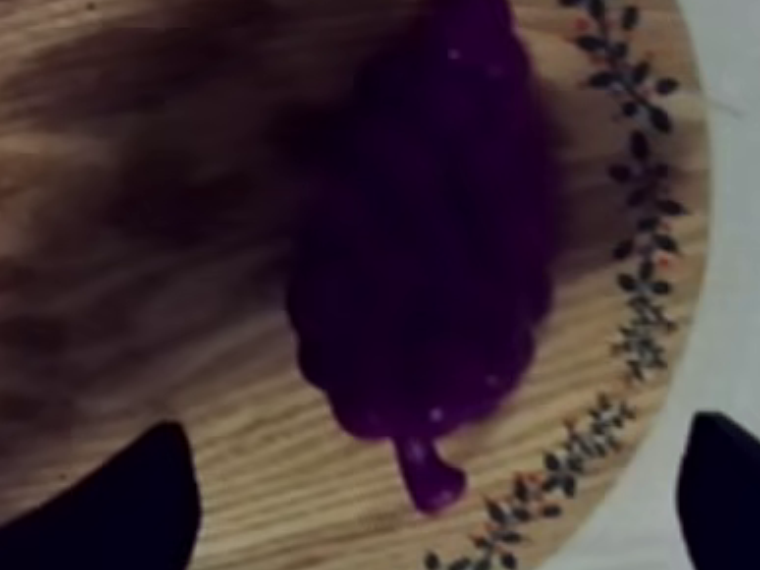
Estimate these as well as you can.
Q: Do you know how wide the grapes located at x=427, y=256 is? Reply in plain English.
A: The width across the grapes located at x=427, y=256 works out to 0.058 metres.
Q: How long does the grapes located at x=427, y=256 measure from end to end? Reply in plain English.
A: End to end, the grapes located at x=427, y=256 spans about 0.106 metres.
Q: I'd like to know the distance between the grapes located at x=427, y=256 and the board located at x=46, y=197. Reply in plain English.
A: The board located at x=46, y=197 lies at a distance from the grapes located at x=427, y=256 of about 0.103 metres.
